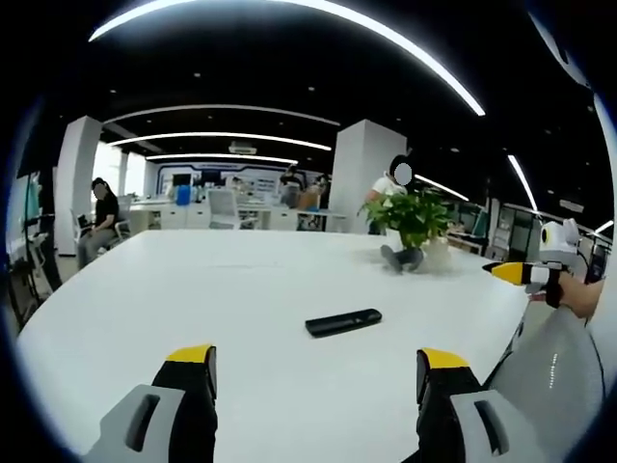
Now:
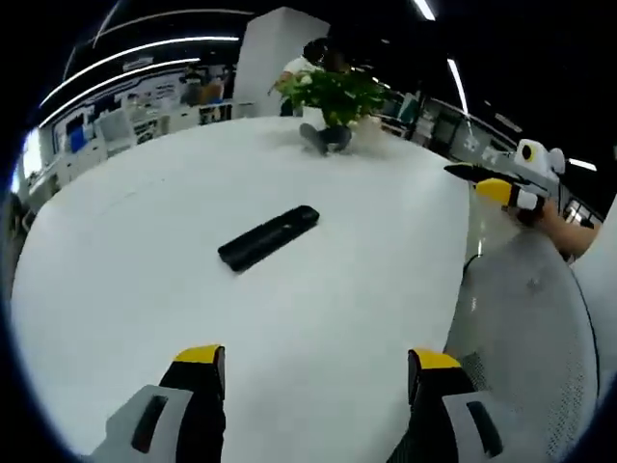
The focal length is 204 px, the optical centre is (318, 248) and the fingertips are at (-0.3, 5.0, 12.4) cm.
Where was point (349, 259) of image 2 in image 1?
[398, 348]
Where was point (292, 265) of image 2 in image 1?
[355, 344]
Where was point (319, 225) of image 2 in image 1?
[382, 322]
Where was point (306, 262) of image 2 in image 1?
[365, 344]
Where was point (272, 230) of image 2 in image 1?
[347, 319]
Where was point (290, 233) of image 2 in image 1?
[360, 324]
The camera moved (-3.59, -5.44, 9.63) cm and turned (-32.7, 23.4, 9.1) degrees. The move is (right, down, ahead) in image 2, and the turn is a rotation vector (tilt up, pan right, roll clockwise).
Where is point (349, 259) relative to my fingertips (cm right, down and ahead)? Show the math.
Match in image 1: (398, 348)
Lens distortion: too large to triangulate
Estimated depth ≈ 25.5 cm
Right of the camera = (x - centre x) · depth / focal length = (349 - 318) · 25.5 / 204 = 3.9 cm
Down from the camera = (y - centre y) · depth / focal length = (259 - 248) · 25.5 / 204 = 1.4 cm
Offset = (right, down, depth) - fingertips = (3.9, 1.4, 25.5) - (-0.3, 5.0, 12.4) = (4.2, -3.6, 13.1) cm
Between the fingers? no
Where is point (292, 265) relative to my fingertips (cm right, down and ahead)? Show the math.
Match in image 1: (355, 344)
Lens distortion: too large to triangulate
Estimated depth ≈ 23.2 cm
Right of the camera = (x - centre x) · depth / focal length = (292 - 318) · 23.2 / 204 = -3.0 cm
Down from the camera = (y - centre y) · depth / focal length = (265 - 248) · 23.2 / 204 = 1.9 cm
Offset = (right, down, depth) - fingertips = (-3.0, 1.9, 23.2) - (-0.3, 5.0, 12.4) = (-2.7, -3.1, 10.8) cm
Between the fingers? no
